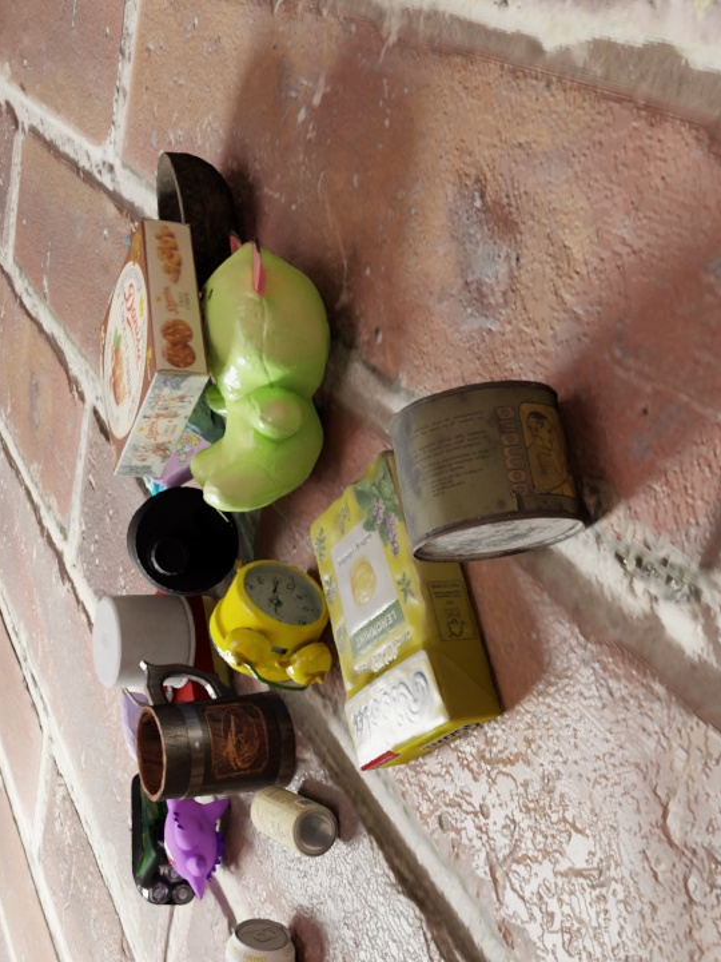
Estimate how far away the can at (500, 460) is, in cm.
64.2
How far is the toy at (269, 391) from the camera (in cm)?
90.0
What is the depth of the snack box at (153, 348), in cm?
94.0
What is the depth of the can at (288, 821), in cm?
92.7
